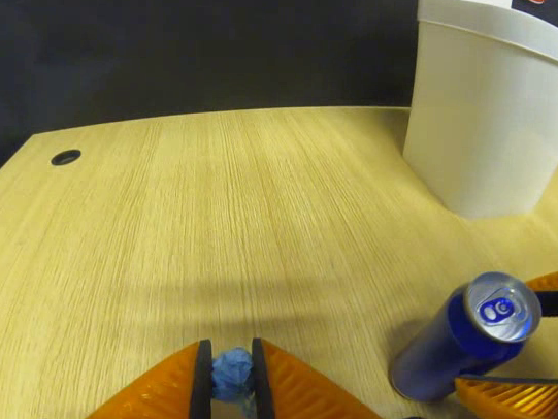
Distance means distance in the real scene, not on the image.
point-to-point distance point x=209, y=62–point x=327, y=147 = 251mm.
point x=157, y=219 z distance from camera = 366mm.
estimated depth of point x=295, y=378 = 111mm.
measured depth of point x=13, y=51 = 346mm.
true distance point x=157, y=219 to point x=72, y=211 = 122mm.
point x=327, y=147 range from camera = 520mm.
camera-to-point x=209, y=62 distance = 489mm.
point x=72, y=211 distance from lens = 365mm.
